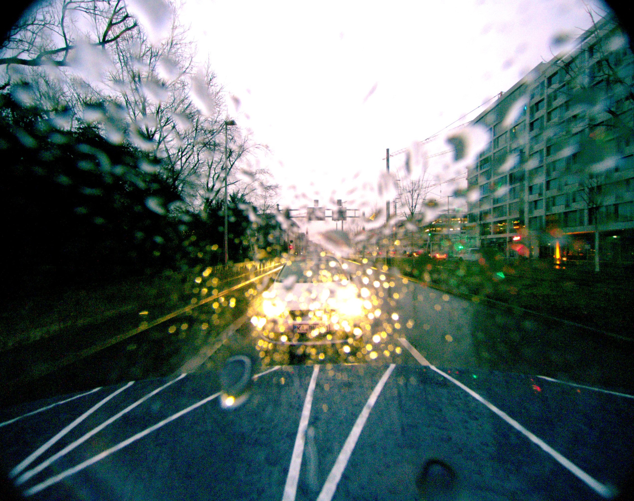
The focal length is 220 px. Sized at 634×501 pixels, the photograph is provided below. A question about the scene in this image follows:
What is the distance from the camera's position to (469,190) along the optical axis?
193ft

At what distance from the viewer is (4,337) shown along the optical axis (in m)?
3.27

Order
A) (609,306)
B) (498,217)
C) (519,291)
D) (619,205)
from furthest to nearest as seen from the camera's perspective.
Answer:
(498,217)
(619,205)
(519,291)
(609,306)

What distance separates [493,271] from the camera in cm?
1405

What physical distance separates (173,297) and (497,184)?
64204 mm

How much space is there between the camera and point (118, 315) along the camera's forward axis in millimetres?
5101

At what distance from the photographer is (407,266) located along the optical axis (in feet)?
65.6

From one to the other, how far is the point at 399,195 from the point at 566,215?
3904 centimetres

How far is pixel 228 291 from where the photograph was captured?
361 inches

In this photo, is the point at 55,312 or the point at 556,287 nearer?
the point at 55,312

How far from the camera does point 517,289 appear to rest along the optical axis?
8.26 m

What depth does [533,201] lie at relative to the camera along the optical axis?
129 ft

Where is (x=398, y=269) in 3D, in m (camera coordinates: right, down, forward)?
(5.88, 1.21, 16.42)

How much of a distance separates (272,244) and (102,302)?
28.8 meters

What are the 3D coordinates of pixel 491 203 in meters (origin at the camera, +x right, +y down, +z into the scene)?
(40.21, -11.45, 51.67)

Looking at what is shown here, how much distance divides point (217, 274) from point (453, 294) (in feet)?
31.0

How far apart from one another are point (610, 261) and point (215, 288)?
161ft

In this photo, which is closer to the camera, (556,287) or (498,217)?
(556,287)

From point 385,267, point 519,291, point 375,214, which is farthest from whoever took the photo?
point 375,214

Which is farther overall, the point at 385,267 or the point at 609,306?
the point at 385,267

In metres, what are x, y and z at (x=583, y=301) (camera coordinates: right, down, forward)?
(7.33, 1.35, 6.16)

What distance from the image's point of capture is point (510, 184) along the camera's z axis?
4624 centimetres

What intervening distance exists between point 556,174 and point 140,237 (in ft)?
175
